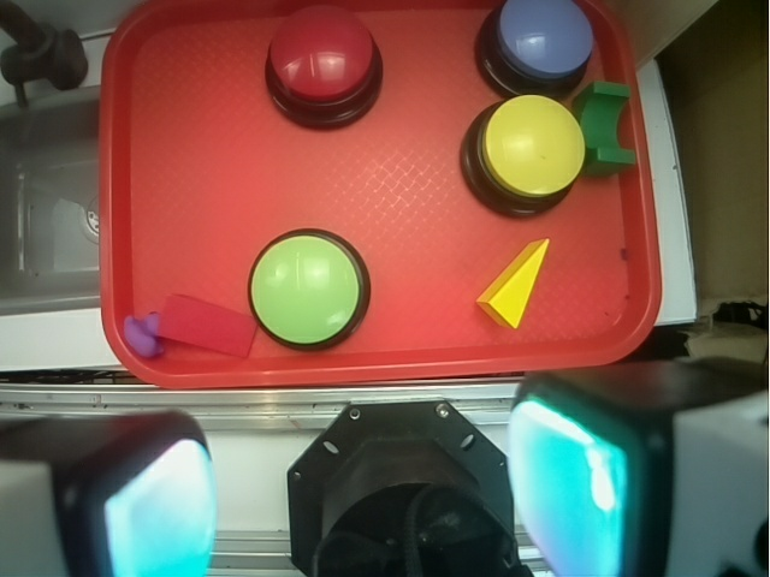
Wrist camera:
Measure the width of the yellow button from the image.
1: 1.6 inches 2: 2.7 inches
2
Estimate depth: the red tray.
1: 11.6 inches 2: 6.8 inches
1
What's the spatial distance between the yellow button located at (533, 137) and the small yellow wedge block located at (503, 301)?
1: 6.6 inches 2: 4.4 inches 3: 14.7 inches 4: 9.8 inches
2
